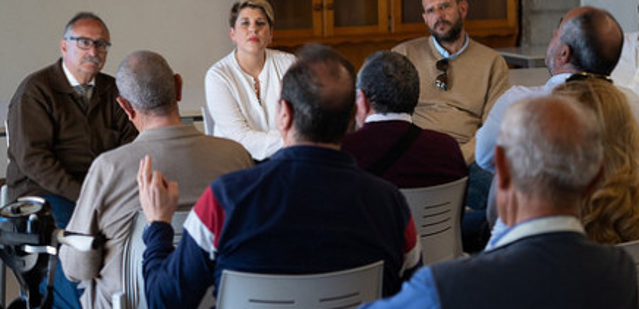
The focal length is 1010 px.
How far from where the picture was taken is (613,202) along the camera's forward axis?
240 cm

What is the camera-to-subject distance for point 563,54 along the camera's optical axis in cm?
326

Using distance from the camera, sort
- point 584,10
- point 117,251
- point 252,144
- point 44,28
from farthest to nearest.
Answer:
1. point 44,28
2. point 252,144
3. point 584,10
4. point 117,251

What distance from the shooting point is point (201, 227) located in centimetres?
213

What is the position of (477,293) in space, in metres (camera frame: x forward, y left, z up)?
(1.54, -0.24, -0.21)

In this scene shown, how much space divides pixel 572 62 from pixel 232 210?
159 cm

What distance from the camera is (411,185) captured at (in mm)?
3157

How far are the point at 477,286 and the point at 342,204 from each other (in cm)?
61

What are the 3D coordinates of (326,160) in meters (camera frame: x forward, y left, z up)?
(2.14, -0.01, -0.01)

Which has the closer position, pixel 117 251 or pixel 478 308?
pixel 478 308

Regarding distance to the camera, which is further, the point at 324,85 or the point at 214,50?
the point at 214,50

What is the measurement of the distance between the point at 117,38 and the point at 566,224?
6314mm

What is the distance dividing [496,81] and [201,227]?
2830mm

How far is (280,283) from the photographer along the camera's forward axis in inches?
82.1

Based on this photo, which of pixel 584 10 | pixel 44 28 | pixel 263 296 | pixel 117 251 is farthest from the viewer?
pixel 44 28

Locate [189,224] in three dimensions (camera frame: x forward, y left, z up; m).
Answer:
(2.16, 0.28, -0.15)

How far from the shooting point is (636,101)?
329 centimetres

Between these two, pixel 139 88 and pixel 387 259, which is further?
pixel 139 88

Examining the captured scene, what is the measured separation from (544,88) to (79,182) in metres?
1.88

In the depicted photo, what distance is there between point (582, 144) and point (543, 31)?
6.80 metres

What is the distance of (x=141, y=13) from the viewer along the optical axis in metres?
7.63

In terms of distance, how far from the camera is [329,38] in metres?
7.87

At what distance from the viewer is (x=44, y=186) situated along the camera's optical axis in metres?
3.95
